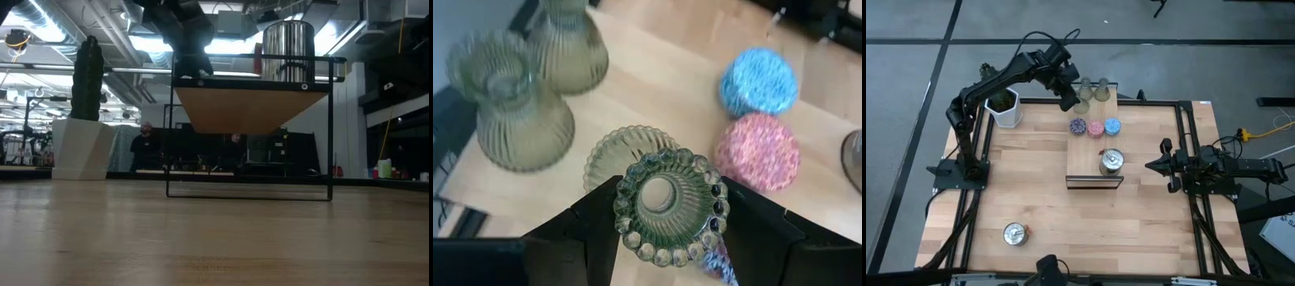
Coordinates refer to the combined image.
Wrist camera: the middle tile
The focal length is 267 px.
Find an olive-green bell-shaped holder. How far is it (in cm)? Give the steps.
Pixel: (658, 187)
Endpoints: (671, 149), (671, 264)
Span in pixels = 264 - 149 = 115 px
Physical span ~ 3.7 cm
Distance from the camera = focal length * physical span / span in pixels = 267 * 3.7 / 115 = 8.6 cm
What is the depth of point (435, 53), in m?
1.141
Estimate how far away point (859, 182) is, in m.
0.255
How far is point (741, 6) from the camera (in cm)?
50.1
